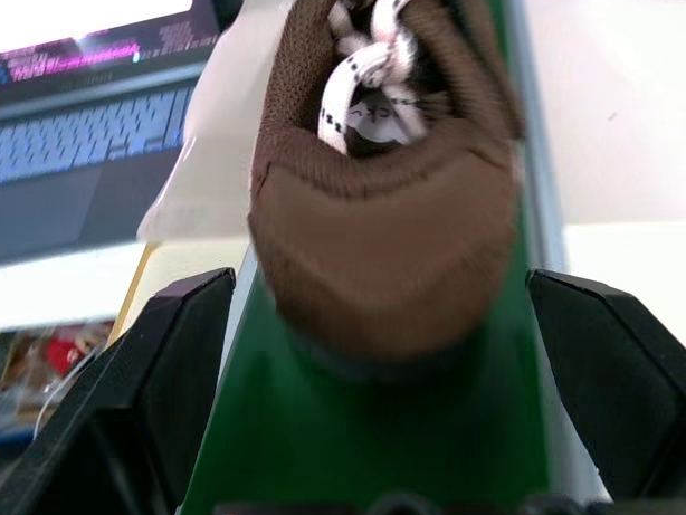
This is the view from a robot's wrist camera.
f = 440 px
What's the camera depth reading for pixel (x=565, y=359)?
1. 4.2cm
2. 6.1cm
3. 8.7cm
4. 12.5cm
Answer:
3
In terms of distance from the camera, by what margin does pixel (x=32, y=418) exceed pixel (x=325, y=122)?
1. 88.8cm
2. 51.5cm
Answer:
2
Which of pixel (x=141, y=72) and pixel (x=217, y=286) is the camera farther from?
1. pixel (x=217, y=286)
2. pixel (x=141, y=72)
Answer:
2
What is the true 3D distance from pixel (x=311, y=27) to pixel (x=32, y=418)?
1. 107.9cm
2. 72.2cm
Answer:
2
What's the range from the camera to pixel (x=56, y=283)?
1. 48.5cm
2. 108.9cm
3. 32.3cm
4. 72.7cm
Answer:
3
What's the z-distance of pixel (x=311, y=27) from the camera?
1. 10.6cm
2. 5.0cm
3. 22.1cm
Answer:
1
From pixel (x=565, y=359), how far is pixel (x=141, y=72)?
1. 43.2cm
2. 61.1cm
3. 30.5cm
Answer:
1
